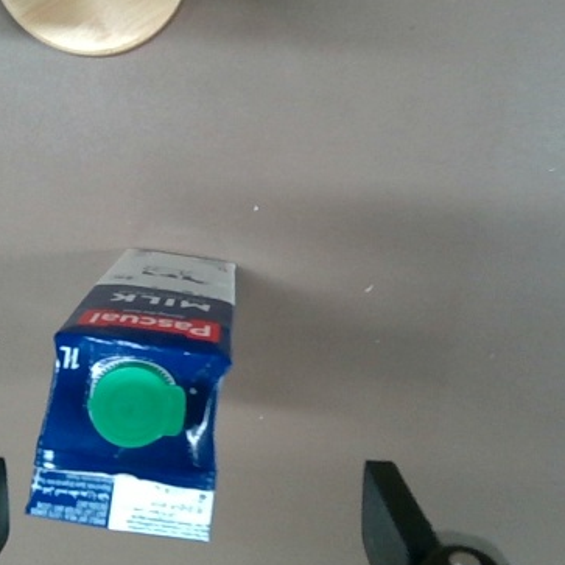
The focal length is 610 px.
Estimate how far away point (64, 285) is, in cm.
41.9
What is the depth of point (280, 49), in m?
0.387
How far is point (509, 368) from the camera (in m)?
0.430
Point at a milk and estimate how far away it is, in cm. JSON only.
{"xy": [137, 410], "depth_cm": 22.3}
